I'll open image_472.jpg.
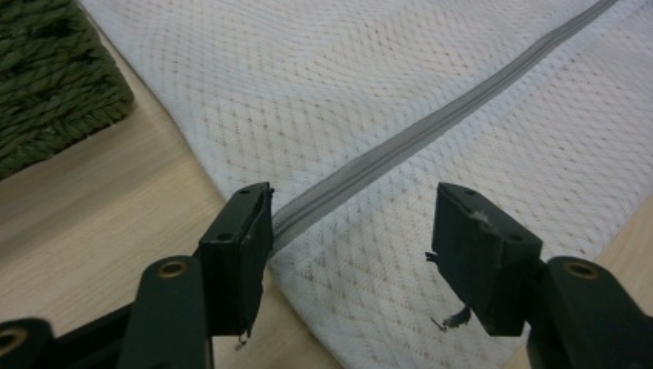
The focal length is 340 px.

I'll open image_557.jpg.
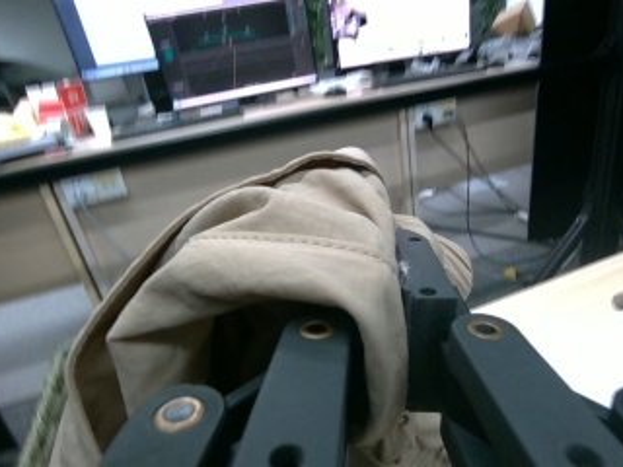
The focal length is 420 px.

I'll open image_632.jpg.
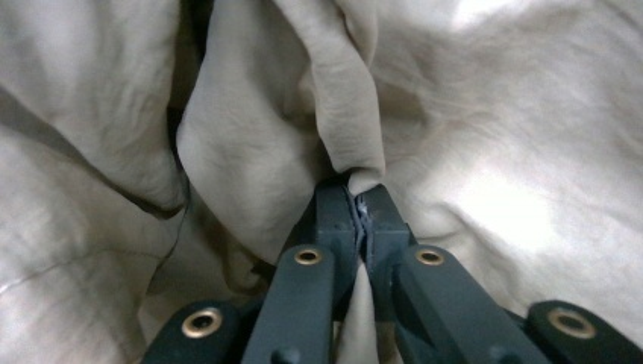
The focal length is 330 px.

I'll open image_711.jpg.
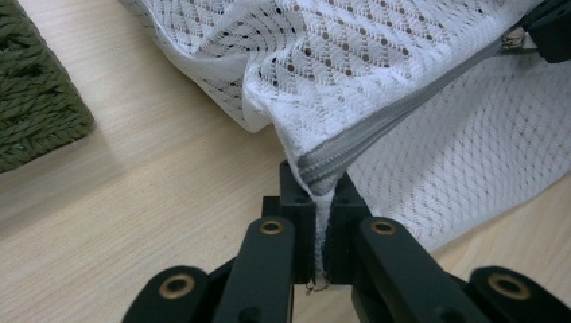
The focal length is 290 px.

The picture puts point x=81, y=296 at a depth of 4.5 in.
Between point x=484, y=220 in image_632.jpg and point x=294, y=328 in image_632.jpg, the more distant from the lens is point x=484, y=220 in image_632.jpg.
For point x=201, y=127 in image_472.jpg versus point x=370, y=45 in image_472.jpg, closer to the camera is point x=201, y=127 in image_472.jpg.
